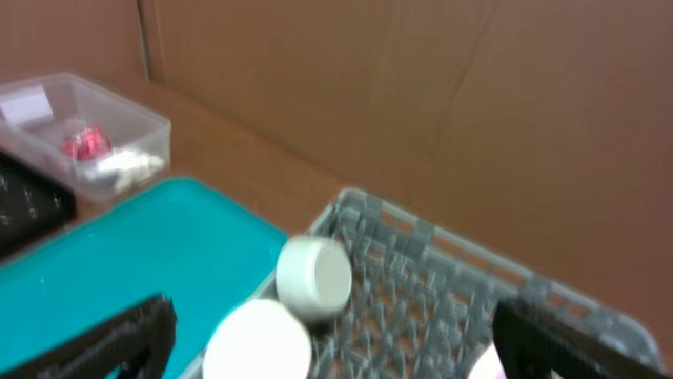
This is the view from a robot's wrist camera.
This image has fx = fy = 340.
Does the TCP fall short of the small white cup at <313, 272> after 40 cm along its heading? nope
right of the claw: the small white cup at <313, 272>? nope
